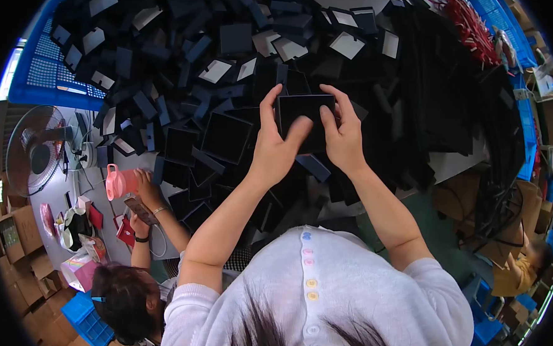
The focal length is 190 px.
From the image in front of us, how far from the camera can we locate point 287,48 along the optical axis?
0.504 m

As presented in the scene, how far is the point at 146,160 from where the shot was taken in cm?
57.8

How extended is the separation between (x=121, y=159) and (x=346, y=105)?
793 millimetres

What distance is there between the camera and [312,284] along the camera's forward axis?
208 millimetres

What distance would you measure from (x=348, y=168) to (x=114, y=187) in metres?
0.620

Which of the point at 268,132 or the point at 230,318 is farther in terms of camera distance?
the point at 268,132

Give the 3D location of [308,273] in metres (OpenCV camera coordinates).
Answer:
(0.040, 0.130, 0.225)

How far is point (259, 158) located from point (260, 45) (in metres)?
0.434

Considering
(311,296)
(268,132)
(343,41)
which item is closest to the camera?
(311,296)

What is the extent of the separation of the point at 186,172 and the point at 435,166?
873 mm

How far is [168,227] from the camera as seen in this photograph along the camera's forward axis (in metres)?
0.558

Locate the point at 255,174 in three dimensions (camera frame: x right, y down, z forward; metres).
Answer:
(-0.029, 0.002, 0.261)

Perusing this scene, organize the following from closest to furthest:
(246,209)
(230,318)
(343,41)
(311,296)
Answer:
(230,318), (311,296), (246,209), (343,41)

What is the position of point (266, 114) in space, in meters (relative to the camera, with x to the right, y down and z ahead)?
(-0.014, -0.080, 0.257)

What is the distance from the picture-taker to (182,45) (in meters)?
0.409

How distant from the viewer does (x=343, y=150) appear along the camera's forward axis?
0.270 meters

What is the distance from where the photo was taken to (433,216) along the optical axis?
4.279ft

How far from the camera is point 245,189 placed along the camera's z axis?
267mm

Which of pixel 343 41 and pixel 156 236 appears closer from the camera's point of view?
pixel 343 41

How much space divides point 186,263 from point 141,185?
395 mm

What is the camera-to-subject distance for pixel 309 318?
6.44 inches

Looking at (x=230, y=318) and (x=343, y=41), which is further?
(x=343, y=41)

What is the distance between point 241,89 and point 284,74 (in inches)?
4.39
